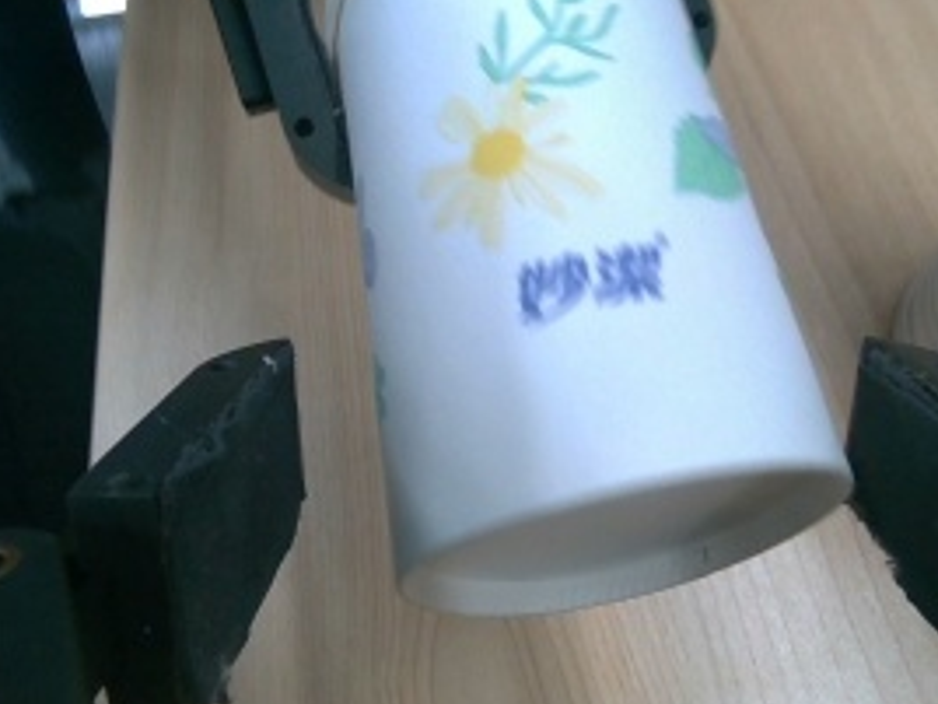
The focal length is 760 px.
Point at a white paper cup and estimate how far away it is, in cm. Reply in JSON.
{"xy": [614, 453], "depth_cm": 7.4}
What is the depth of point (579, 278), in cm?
8.0
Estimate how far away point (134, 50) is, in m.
0.286
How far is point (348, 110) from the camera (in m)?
0.106
